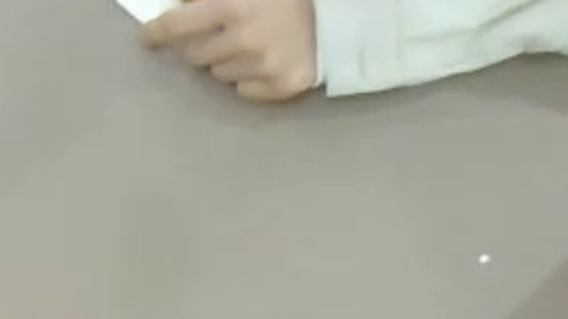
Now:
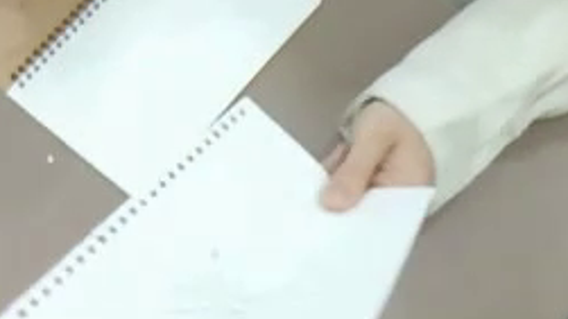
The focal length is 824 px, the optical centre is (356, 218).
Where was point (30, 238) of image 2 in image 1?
[15, 65]
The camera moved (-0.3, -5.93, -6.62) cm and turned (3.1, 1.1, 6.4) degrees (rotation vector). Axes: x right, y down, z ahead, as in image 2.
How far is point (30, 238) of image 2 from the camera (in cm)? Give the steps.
In image 1: (15, 65)
Lens distortion: too large to triangulate
Depth ≈ 55.0 cm
